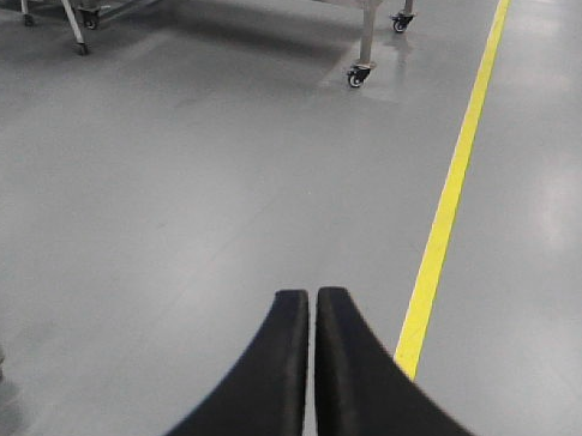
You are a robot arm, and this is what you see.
(1) Find the distance between the spot at pixel [53, 12] and the camera. I need it in cm.
Solution: 312 centimeters
(2) i need the depth for the spot at pixel [441, 374]
I need it in cm.
Solution: 134 centimeters
(3) The spot at pixel [444, 32] vs the spot at pixel [9, 435]: is the first one nearer the camera?
Solution: no
